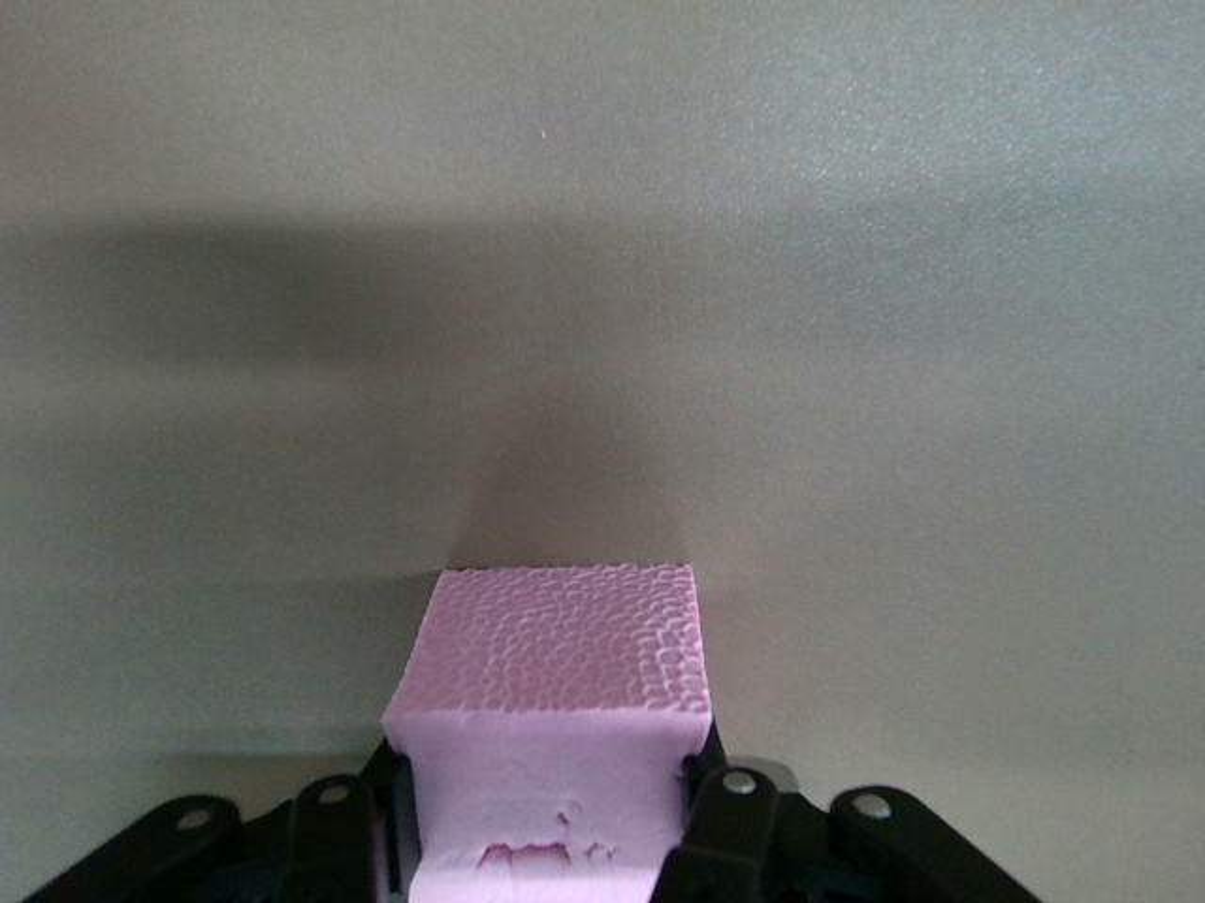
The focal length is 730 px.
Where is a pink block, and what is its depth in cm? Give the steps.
Pixel: (550, 706)
Endpoints: (391, 739), (705, 732)
Apparent span = sqrt((705 - 391)^2 + (739 - 732)^2) = 314 px
Physical span ≈ 5.4 cm
Depth = focal length * physical span / apparent span = 730 * 5.4 / 314 = 12.6 cm
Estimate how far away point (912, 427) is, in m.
0.163
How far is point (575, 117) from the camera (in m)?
0.146
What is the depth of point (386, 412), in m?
0.166
